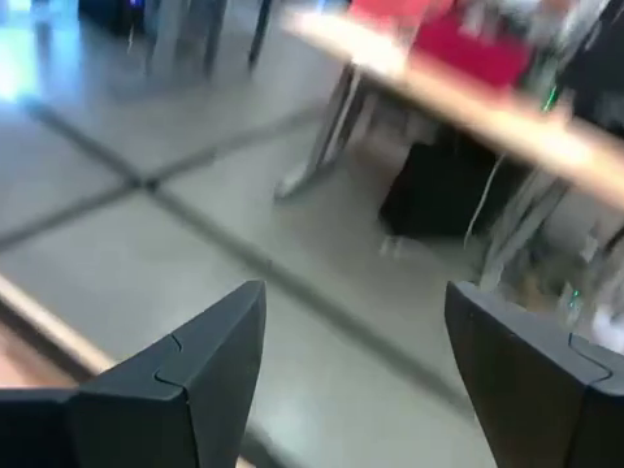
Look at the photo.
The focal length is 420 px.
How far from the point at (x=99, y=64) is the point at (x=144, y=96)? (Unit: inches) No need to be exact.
Roughly 18 in.
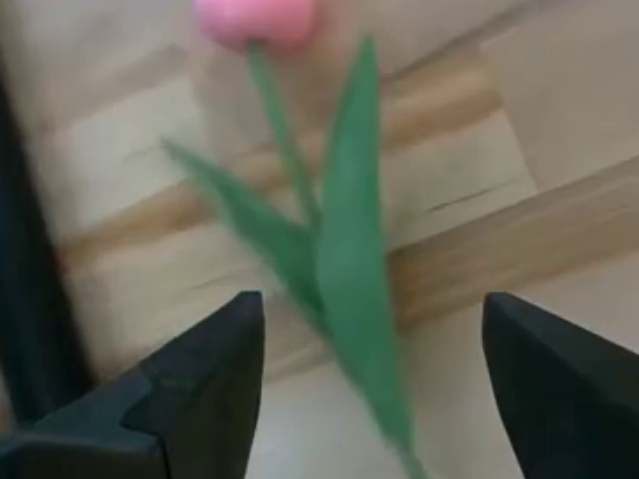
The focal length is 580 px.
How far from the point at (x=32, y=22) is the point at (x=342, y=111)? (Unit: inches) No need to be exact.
Roughly 5 in.
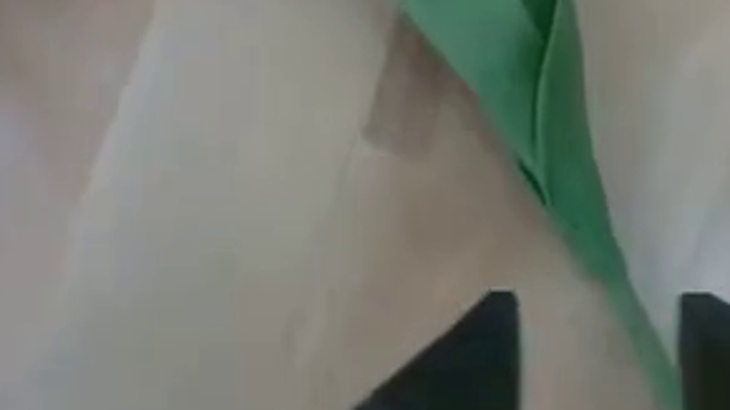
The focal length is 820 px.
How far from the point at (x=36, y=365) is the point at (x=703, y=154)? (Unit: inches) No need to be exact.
Roughly 5 in.
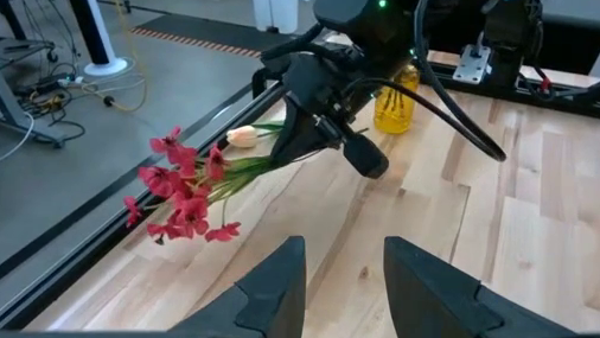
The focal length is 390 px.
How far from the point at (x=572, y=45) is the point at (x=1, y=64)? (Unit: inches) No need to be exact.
Roughly 131 in.
